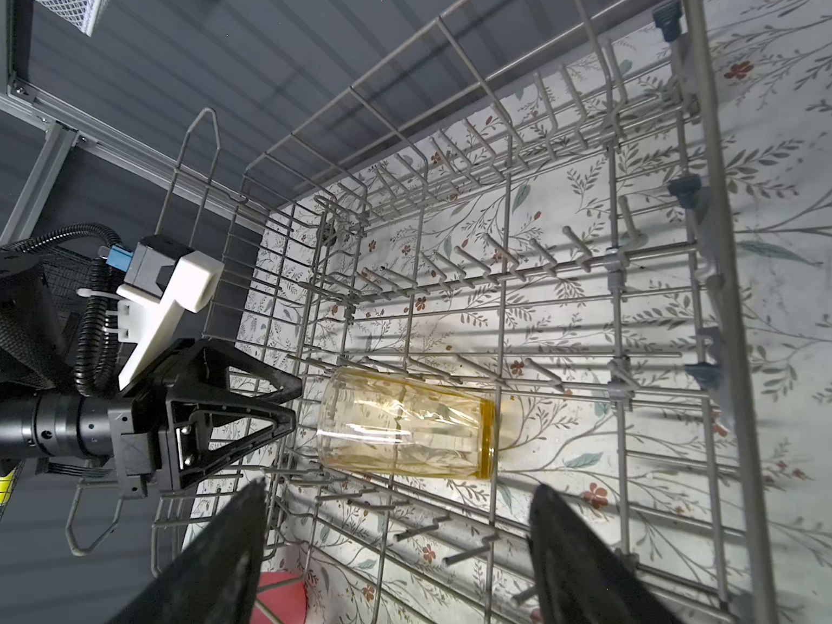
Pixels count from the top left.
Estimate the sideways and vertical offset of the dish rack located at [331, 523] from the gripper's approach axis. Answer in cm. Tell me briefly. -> You'd move 8.2 cm to the left and 32.0 cm down.
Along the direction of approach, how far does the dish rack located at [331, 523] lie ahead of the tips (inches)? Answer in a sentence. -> Ignoring sideways offset, the dish rack located at [331, 523] is ahead of the fingertips along the approach axis by 8.1 in.
